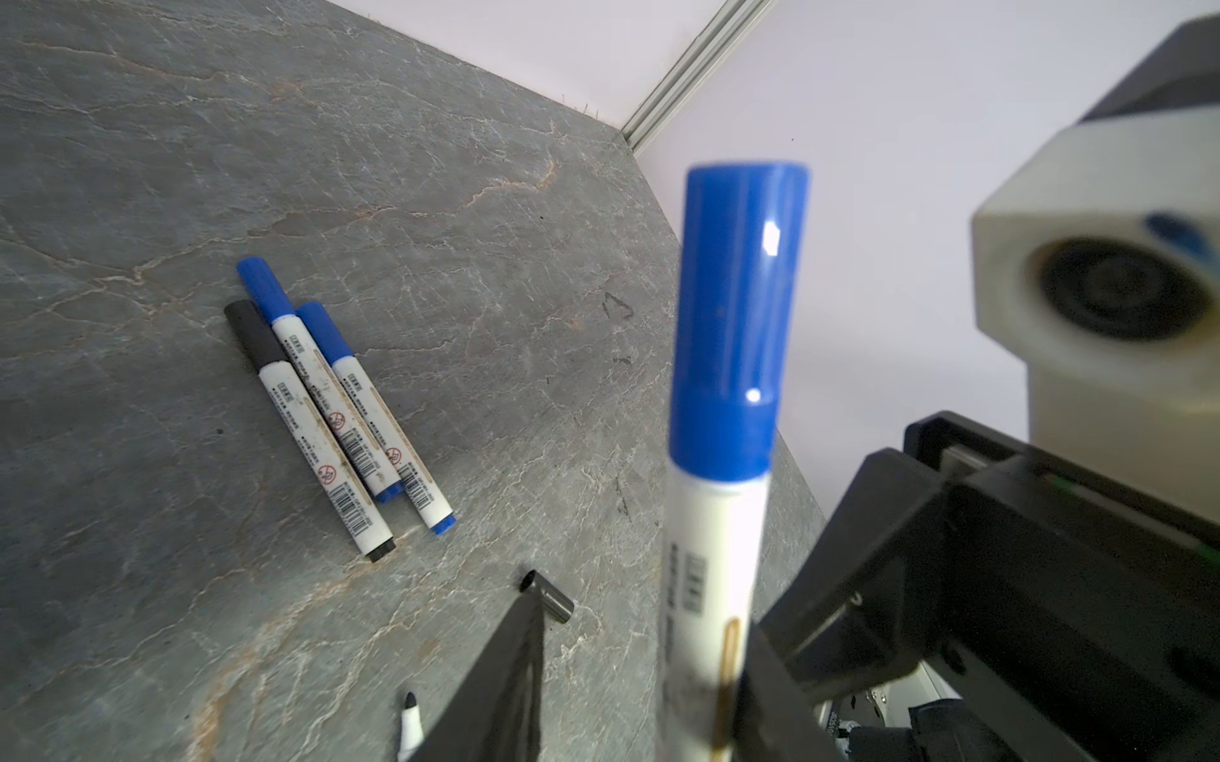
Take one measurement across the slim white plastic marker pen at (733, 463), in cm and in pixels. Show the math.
Physical span ≈ 1.3 cm
Endpoints: (670, 458), (769, 466)
Span in pixels = √((769 - 670)² + (466 - 458)²) = 99 px
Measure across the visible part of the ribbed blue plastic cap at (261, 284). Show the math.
Physical span ≈ 3.3 cm
Endpoints: (248, 258), (279, 317)
Span in pixels = √((279 - 248)² + (317 - 258)²) = 67 px
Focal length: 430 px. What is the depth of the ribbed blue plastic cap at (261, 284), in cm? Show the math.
Depth = focal length · physical span / span in pixels = 430 · 3.3 / 67 = 21.2 cm
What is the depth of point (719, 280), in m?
0.048
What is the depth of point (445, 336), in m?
0.297
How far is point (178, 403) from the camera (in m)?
0.188
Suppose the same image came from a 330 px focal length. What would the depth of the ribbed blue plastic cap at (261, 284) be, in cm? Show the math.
Depth = focal length · physical span / span in pixels = 330 · 3.3 / 67 = 16.3 cm
